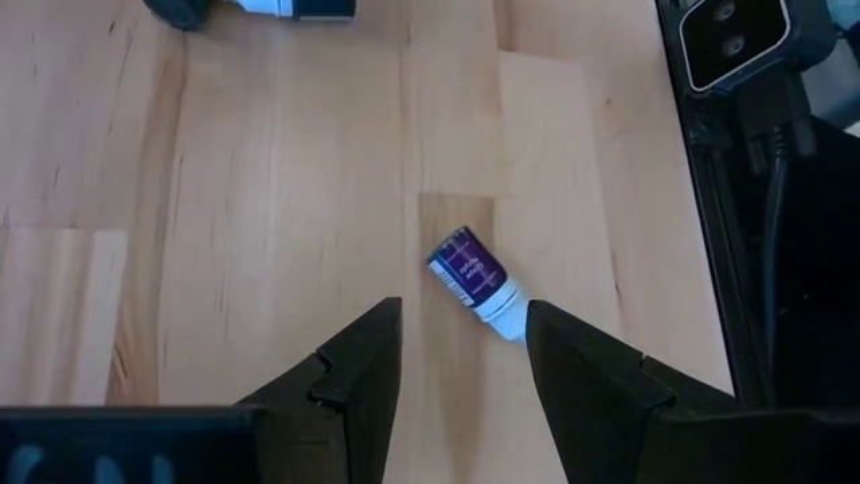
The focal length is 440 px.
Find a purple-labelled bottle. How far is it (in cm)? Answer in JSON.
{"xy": [473, 276], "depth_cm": 14.3}
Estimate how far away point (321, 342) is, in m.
0.14
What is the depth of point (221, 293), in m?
0.14
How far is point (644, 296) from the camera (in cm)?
17.8
